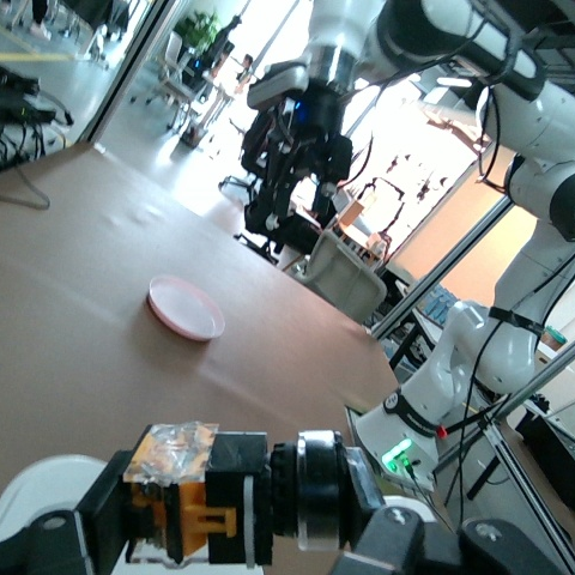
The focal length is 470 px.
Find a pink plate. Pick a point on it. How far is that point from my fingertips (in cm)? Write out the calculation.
Where the fingertips would meet: pixel (240, 468), depth ≈ 16.4 cm
Pink plate: pixel (185, 308), depth ≈ 101.3 cm
Ahead = object depth − fingertip depth = 101.3 − 16.4 = 84.9 cm
Right of the fingertips ≈ -17.4 cm
Down from the fingertips ≈ -2.8 cm
Total distance = √(ahead² + right² + down²) = √(84.9² + (-17.4)² + (-2.8)²) = 86.7 cm
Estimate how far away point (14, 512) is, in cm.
33.8
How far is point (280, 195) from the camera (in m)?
0.62
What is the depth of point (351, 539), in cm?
12.8
